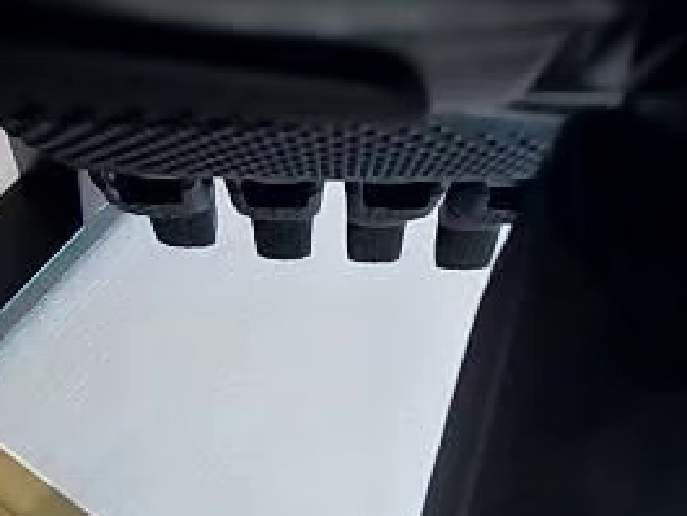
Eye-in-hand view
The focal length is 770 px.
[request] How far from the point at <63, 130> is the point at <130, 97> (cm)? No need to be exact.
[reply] 1
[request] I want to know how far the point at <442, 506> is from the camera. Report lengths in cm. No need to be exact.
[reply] 6
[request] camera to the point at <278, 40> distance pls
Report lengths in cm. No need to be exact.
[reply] 5
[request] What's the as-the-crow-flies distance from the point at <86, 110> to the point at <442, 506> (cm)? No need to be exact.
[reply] 4
